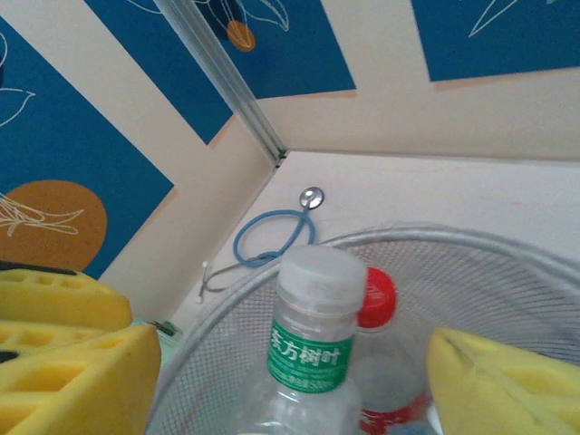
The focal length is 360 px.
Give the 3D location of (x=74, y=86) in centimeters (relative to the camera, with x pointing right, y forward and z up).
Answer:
(-32.7, 54.0, 20.1)

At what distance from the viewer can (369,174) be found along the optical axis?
641 millimetres

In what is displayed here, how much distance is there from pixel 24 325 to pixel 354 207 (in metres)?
0.526

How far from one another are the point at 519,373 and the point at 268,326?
180 mm

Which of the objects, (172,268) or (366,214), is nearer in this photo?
(366,214)

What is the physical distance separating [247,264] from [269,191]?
0.185 meters

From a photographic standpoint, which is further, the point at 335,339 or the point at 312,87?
the point at 312,87

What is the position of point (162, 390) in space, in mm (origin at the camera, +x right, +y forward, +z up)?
(-75, 212, -103)

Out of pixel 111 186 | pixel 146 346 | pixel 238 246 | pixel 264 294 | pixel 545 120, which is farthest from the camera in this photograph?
pixel 238 246

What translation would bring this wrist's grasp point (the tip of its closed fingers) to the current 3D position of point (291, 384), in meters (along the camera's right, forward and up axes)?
(0.000, 0.067, -0.042)

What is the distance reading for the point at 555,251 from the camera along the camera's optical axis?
0.412 m

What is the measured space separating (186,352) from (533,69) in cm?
49.0

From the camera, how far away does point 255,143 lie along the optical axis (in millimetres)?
823

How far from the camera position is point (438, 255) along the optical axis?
182mm

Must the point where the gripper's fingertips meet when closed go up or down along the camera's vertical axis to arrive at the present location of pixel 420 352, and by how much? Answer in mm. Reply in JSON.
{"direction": "down", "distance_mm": 38}

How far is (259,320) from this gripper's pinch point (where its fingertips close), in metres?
0.142

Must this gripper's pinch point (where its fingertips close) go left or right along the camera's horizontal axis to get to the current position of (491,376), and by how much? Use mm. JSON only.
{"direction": "right", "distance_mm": 37}

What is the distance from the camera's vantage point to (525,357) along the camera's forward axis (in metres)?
0.074

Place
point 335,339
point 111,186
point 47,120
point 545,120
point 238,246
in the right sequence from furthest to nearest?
1. point 238,246
2. point 111,186
3. point 47,120
4. point 545,120
5. point 335,339

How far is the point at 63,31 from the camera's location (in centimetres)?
51.9

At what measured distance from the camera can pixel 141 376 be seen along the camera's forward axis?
84 mm

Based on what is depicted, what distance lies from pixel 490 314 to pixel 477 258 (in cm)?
2.9

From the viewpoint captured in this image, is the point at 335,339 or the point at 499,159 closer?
the point at 335,339

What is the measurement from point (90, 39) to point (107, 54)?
0.099ft

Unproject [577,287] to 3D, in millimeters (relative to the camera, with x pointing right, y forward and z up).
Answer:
(113, 138, -28)

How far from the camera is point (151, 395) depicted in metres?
0.090

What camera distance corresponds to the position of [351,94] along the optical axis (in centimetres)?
60.9
